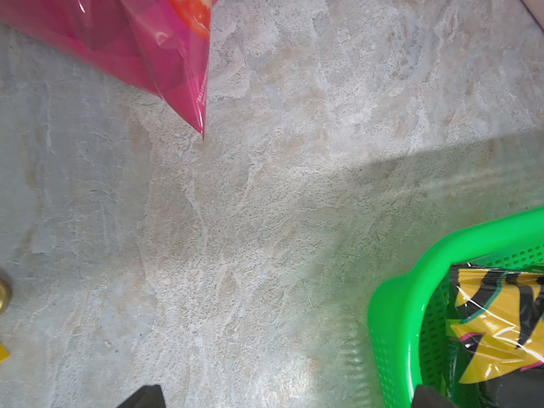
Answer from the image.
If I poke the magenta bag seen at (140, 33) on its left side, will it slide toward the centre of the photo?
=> yes
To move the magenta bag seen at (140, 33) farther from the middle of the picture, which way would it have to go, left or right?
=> left
